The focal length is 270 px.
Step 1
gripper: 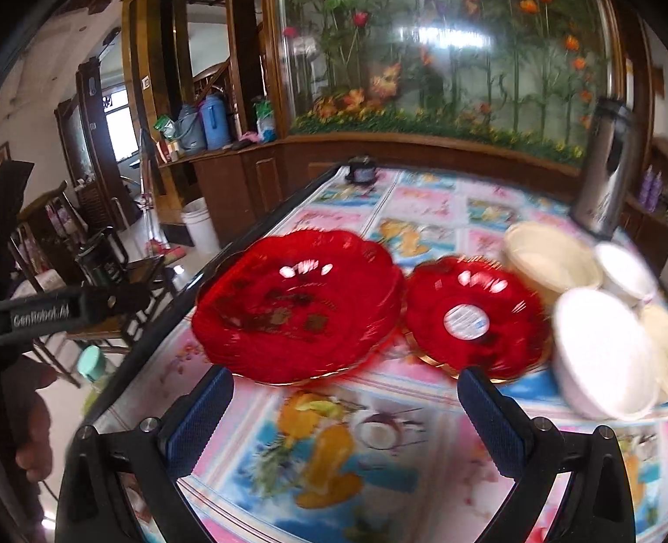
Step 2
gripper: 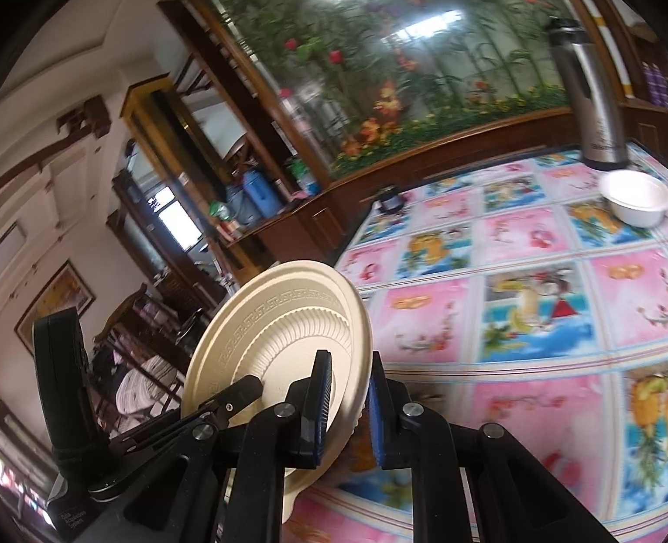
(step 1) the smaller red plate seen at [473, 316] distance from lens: 9.8 inches
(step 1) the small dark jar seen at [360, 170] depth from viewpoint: 21.5 inches
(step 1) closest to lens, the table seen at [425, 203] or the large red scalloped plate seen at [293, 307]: the large red scalloped plate
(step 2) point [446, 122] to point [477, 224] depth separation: 27.9 inches
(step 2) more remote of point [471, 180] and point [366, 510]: point [471, 180]
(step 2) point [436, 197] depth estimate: 22.7 inches
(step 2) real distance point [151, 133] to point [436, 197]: 93.9 inches
